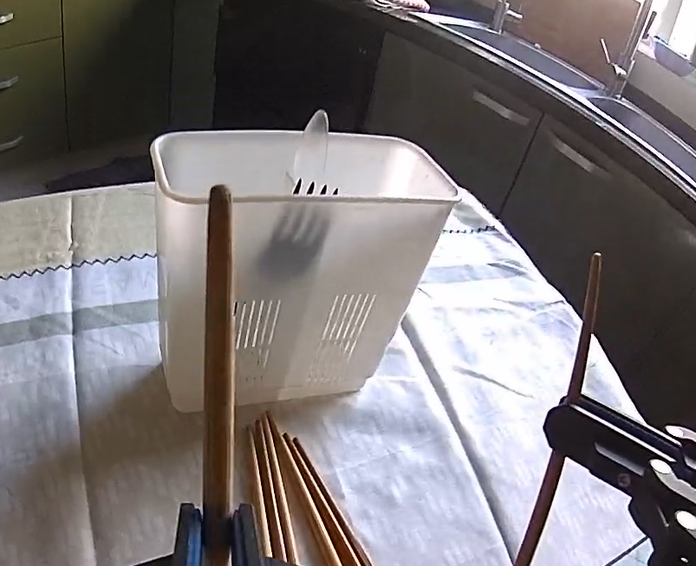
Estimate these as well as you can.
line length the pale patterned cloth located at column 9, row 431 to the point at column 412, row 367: 28 cm.
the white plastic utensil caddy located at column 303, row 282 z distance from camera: 26 cm.
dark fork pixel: column 291, row 239
